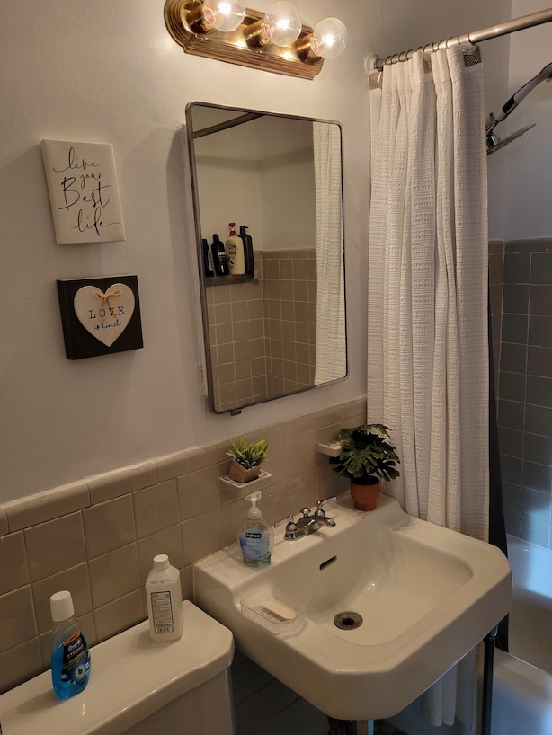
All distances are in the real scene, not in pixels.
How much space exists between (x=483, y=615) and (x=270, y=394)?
691mm

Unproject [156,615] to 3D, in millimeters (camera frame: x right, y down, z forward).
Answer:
(-241, 503, 1138)

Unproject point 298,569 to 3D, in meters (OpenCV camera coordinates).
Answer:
(0.05, 0.49, 1.36)

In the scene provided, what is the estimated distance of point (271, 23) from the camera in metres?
1.21

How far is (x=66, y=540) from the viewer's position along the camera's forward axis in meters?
1.10

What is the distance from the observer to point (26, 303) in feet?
3.32

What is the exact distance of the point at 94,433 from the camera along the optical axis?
3.73 feet

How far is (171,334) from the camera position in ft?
4.03

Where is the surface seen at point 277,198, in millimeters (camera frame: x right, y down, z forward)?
(3, -421, 1382)

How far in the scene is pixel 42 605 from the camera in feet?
3.55

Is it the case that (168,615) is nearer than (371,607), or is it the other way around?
(168,615)

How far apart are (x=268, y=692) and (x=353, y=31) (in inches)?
72.2

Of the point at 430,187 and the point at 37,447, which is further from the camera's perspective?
the point at 430,187

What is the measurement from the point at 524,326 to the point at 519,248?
12.2 inches

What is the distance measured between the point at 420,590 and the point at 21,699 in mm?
942

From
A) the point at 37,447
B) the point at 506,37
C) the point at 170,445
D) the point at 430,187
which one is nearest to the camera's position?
the point at 37,447

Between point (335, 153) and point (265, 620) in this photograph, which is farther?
point (335, 153)

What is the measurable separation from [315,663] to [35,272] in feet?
2.89

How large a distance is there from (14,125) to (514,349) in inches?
77.7

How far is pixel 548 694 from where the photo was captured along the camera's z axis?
1.57 meters

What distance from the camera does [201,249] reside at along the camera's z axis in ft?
4.05

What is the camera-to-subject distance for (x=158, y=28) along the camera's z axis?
112 centimetres

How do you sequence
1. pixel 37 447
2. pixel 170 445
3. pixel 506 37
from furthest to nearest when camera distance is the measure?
pixel 506 37, pixel 170 445, pixel 37 447
